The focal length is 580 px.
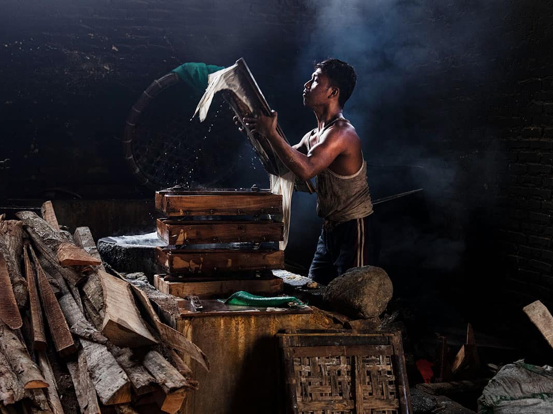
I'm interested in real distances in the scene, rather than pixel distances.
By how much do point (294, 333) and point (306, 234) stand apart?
5301 millimetres

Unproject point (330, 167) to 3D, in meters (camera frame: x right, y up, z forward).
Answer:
(0.41, 0.30, 4.41)

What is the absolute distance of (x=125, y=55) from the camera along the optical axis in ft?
26.7

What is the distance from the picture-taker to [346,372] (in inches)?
128

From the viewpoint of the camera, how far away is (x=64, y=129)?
26.2 feet

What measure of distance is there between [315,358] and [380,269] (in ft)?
2.82

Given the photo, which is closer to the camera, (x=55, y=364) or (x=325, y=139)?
(x=55, y=364)

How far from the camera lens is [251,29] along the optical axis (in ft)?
28.5

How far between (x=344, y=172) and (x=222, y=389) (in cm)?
186

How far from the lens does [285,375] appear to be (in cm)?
315

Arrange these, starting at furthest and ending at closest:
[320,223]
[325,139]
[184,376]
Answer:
[320,223], [325,139], [184,376]

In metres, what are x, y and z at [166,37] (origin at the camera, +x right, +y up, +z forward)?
(-1.57, 2.43, 8.29)

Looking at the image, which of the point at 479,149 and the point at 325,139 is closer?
the point at 325,139

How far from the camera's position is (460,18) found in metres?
7.09

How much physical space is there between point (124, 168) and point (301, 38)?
11.0 feet

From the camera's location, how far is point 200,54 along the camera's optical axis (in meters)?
8.46

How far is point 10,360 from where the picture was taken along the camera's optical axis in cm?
244

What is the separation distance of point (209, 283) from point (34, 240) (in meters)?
1.13

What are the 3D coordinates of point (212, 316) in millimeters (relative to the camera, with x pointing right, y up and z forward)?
(-361, -623, 3291)

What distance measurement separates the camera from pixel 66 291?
313 centimetres

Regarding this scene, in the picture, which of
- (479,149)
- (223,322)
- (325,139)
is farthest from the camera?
(479,149)

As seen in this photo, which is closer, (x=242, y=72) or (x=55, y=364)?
(x=55, y=364)

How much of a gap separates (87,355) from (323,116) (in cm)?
264
